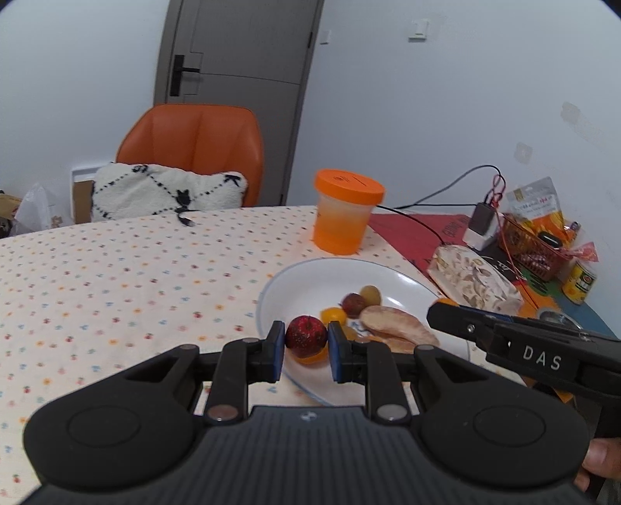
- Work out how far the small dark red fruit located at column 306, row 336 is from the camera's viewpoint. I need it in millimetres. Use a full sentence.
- The small dark red fruit located at column 306, row 336 sits 146 mm from the camera.
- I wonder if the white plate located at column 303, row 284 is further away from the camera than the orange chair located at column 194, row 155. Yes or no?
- no
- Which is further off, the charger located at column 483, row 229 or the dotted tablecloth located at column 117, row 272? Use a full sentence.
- Given the charger located at column 483, row 229 and the dotted tablecloth located at column 117, row 272, the farther one from the lens is the charger.
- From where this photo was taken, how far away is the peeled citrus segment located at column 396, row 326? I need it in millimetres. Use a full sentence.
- In this image, the depth of the peeled citrus segment located at column 396, row 326 is roughly 272 mm.
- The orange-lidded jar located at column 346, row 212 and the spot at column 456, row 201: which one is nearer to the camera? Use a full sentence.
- The nearer to the camera, of the orange-lidded jar located at column 346, row 212 and the spot at column 456, row 201, is the orange-lidded jar located at column 346, row 212.
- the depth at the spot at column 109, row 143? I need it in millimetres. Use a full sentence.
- Measured from the camera, the spot at column 109, row 143 is 1213 mm away.
